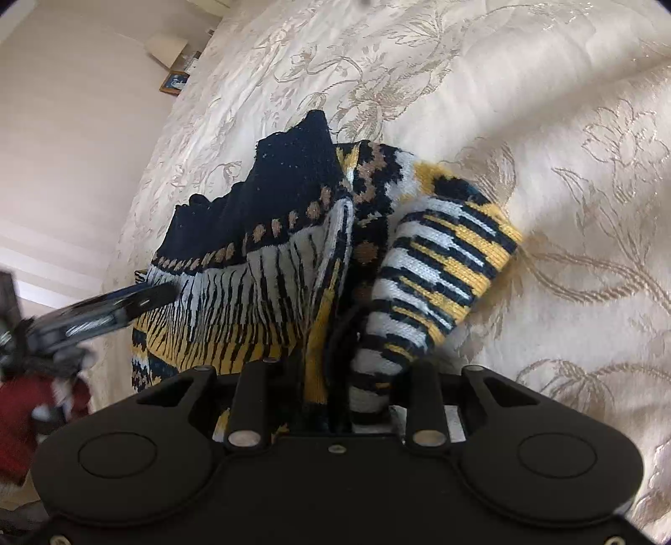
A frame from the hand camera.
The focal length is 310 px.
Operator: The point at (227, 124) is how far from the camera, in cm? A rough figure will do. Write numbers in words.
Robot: Thirty-seven centimetres.
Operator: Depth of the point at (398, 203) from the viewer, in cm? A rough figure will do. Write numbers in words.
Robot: Thirteen centimetres.
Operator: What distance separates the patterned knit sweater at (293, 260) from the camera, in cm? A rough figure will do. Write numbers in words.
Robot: Seventeen centimetres.
